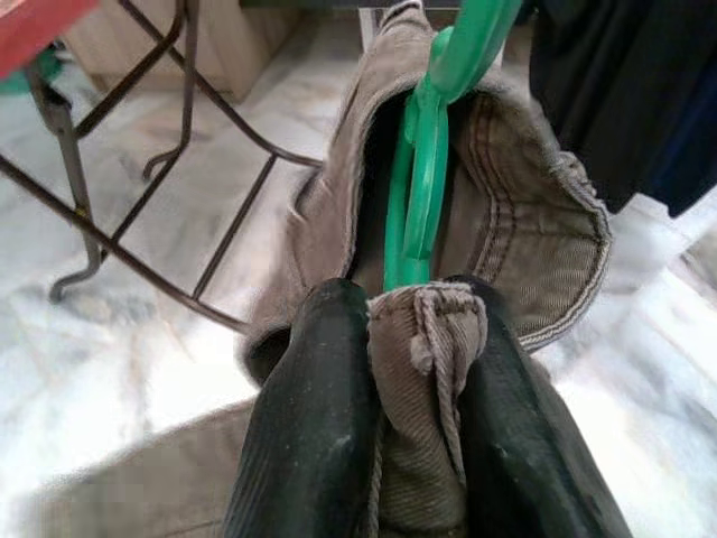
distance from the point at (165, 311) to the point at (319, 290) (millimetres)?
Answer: 928 millimetres.
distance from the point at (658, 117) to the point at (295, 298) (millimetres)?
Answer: 737 millimetres.
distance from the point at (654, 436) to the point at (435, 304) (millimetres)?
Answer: 828 millimetres.
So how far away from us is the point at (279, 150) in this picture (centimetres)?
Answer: 98.6 centimetres.
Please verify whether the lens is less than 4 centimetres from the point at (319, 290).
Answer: Nope.
